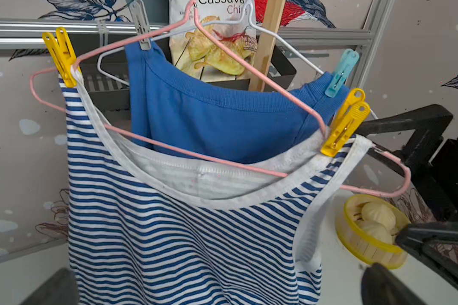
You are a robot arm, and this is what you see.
If a portrait-mode effect kept the foreground crisp and blurred the background, which of the yellow clothespin at column 354, row 110 or the teal clothespin at column 349, row 60 would end up blurrier?
A) the yellow clothespin B) the teal clothespin

B

For someone looking through this camera's viewfinder, is the yellow clothespin at column 354, row 110 on their left or right?
A) right B) left

A

If the two objects were actually the same size, which would look smaller in the image, the yellow clothespin at column 354, row 110 or the teal clothespin at column 349, row 60?
A) the yellow clothespin B) the teal clothespin

B

If y coordinates were measured upward from the bottom edge of the photo, which of the yellow clothespin at column 354, row 110 or the teal clothespin at column 349, row 60 would have the smaller y?
A) the teal clothespin B) the yellow clothespin

B

